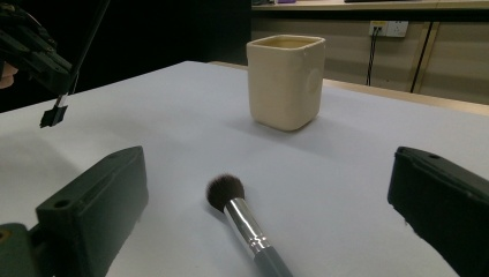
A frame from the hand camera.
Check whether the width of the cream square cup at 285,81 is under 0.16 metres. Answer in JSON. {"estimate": true}
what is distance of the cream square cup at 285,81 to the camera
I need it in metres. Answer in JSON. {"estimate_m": 0.293}
